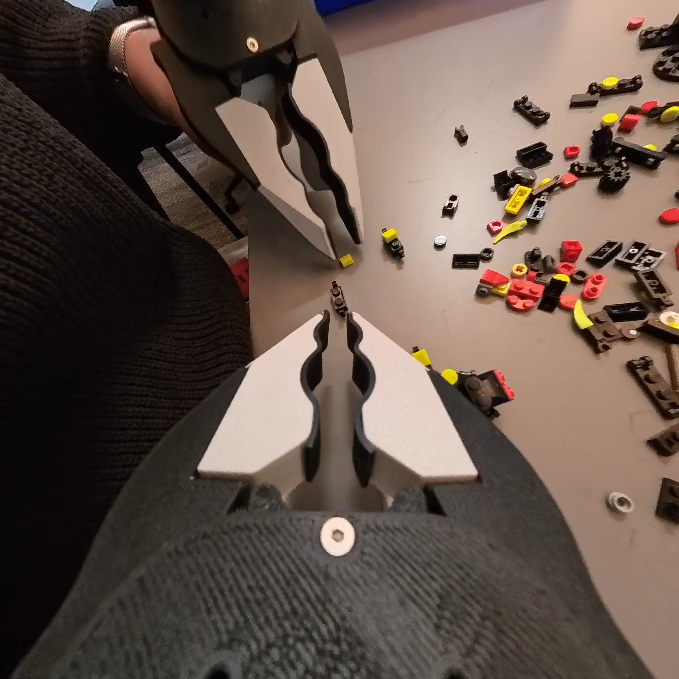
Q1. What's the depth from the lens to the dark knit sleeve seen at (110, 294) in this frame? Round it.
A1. about 0.15m

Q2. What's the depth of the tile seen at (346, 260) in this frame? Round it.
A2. about 0.20m

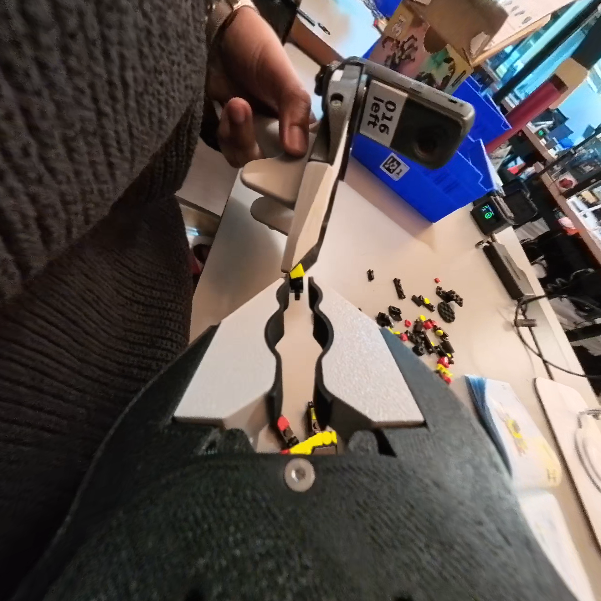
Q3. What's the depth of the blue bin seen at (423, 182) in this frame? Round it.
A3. about 0.42m

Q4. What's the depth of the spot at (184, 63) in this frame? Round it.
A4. about 0.08m

